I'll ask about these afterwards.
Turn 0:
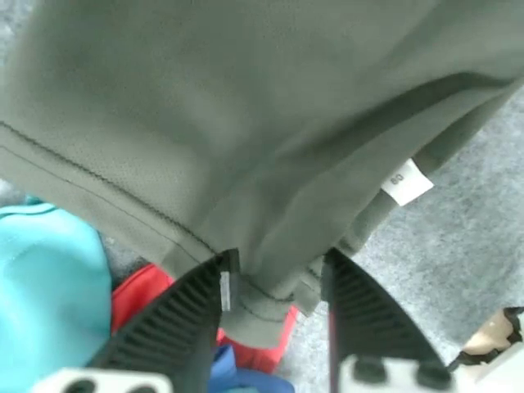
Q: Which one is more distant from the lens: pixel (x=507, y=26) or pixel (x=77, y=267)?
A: pixel (x=77, y=267)
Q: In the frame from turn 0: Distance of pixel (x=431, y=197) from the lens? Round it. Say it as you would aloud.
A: eighteen centimetres
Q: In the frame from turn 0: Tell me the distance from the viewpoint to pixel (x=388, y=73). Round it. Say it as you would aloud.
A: fourteen centimetres
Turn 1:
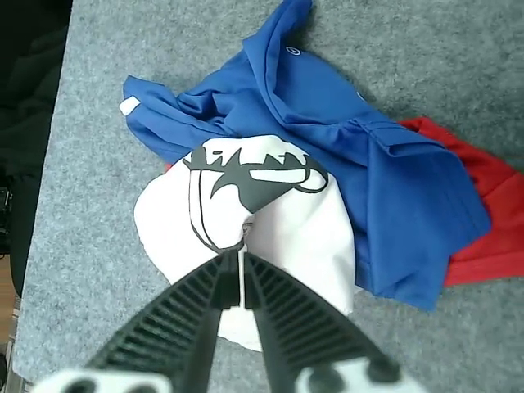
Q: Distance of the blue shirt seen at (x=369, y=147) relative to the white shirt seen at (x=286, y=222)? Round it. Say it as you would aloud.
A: seven centimetres
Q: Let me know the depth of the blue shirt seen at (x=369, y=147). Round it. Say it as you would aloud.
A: twenty-four centimetres
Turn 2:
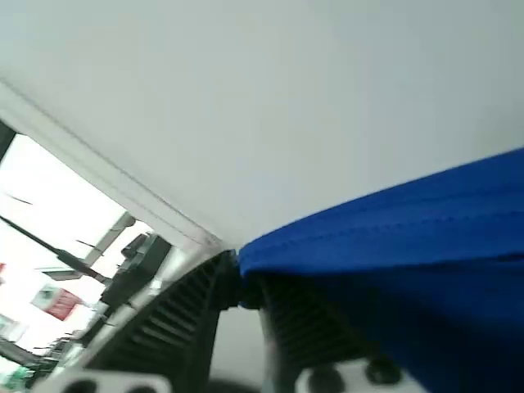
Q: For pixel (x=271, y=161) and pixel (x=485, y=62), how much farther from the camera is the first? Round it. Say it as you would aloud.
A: fourteen centimetres
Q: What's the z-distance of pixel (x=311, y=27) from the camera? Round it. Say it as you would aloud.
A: thirty-five centimetres
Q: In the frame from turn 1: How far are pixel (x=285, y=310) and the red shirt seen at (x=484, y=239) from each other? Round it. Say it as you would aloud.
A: twenty-one centimetres
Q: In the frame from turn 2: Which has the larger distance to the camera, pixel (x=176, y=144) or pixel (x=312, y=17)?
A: pixel (x=176, y=144)
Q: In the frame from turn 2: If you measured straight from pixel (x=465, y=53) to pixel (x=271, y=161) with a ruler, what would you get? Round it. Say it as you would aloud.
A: twenty-three centimetres
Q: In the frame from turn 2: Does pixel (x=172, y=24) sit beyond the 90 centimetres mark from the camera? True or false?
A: false
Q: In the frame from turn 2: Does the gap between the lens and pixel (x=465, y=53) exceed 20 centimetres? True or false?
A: true
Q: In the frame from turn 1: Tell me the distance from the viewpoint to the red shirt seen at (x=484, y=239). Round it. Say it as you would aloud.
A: twenty-five centimetres
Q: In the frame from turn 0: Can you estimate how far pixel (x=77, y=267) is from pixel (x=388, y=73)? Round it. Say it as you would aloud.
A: fifteen centimetres
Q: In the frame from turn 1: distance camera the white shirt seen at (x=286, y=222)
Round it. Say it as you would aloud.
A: twenty-four centimetres
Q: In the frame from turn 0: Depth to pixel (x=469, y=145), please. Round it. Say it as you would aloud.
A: seventeen centimetres
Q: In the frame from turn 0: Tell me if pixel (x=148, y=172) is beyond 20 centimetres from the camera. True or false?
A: false
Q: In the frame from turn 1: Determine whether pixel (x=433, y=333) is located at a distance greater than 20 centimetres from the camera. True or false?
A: true
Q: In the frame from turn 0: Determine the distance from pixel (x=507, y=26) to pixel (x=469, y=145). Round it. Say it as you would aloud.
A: five centimetres
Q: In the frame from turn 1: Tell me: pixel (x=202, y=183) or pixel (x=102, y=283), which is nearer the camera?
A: pixel (x=202, y=183)
